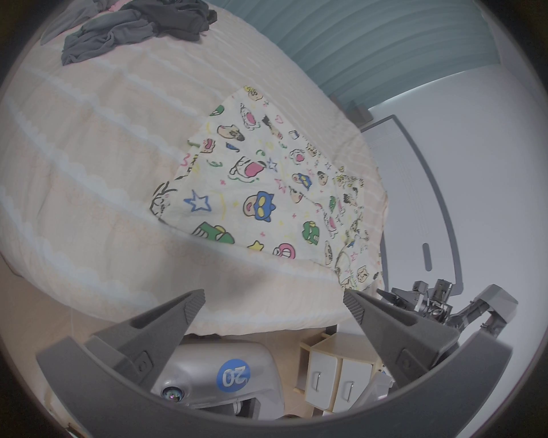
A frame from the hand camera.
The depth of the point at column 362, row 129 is 118.3 cm.
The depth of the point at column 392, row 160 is 89.6 cm.
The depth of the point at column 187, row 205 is 12.0 cm.
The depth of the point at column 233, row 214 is 16.6 cm.
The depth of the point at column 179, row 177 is 14.4 cm.
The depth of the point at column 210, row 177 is 15.2 cm.
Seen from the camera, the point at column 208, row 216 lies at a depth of 14.3 cm.
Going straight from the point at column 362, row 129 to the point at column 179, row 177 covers 165.9 cm.
